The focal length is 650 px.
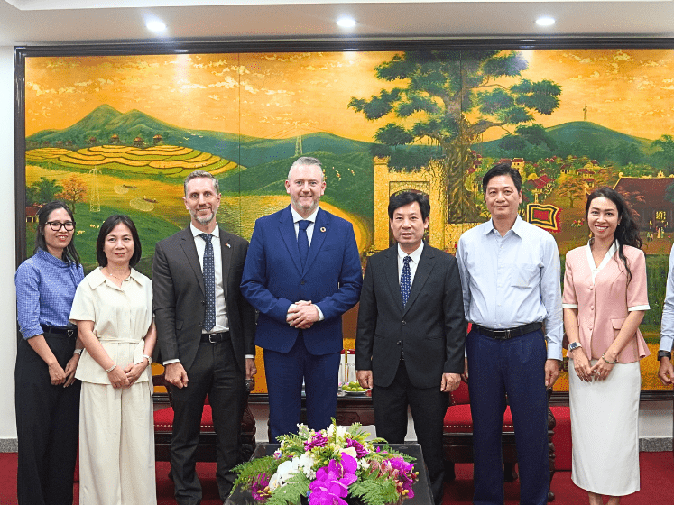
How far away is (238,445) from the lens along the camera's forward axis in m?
3.89

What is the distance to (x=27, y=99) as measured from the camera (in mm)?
5483

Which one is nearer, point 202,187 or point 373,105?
point 202,187

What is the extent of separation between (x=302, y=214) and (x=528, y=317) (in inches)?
54.0

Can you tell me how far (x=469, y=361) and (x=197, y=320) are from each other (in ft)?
5.07

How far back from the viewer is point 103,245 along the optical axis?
3619 millimetres

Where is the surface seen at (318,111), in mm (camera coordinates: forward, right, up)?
(5273, -150, 1140)

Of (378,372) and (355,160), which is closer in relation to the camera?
(378,372)

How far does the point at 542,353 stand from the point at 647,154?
2.49 meters

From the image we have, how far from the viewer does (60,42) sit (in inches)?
215

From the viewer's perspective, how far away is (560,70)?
16.8 feet

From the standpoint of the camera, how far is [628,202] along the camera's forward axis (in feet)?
16.6

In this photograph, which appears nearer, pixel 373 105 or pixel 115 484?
pixel 115 484

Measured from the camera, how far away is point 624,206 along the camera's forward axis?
3.35 metres

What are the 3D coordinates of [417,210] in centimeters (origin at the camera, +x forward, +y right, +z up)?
(350, 44, 23)

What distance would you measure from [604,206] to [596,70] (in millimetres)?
2262

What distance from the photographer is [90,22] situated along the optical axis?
5.01 m

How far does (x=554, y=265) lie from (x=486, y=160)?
1843mm

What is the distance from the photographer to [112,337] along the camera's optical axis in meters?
3.57

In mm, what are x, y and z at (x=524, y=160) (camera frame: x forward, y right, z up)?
(5133, 1503, 741)

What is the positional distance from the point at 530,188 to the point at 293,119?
1977 millimetres
